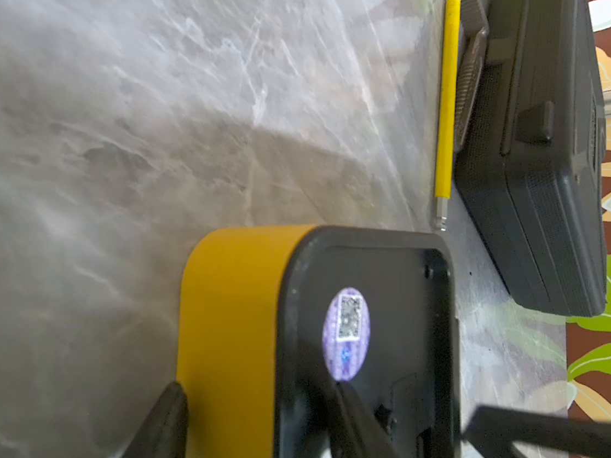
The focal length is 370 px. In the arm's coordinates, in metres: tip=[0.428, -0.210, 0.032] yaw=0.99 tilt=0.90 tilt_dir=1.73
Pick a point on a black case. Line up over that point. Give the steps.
Black case: pixel (532, 154)
Spot straight below the gripper: (254, 406)
Error right in the picture ≈ 0.208 m
Error up in the picture ≈ 0.085 m
Picture right, in the arm's axes = (cos(yaw), sin(yaw)) = (cos(0.99), sin(0.99)) = (0.549, 0.836)
Picture up, in the arm's axes = (-sin(yaw), cos(yaw)) = (-0.836, 0.549)
Move = error right × picture right + error up × picture up = 0.208 × (0.549, 0.836) + 0.085 × (-0.836, 0.549) = (0.043, 0.221) m
New position = tip + move = (0.428, -0.210) + (0.043, 0.221) = (0.471, 0.011) m
Length of the move = √(0.043² + 0.221²) = 0.225 m
Lined up before moving (within 0.02 m)? 0.225 ≥ 0.02, so no
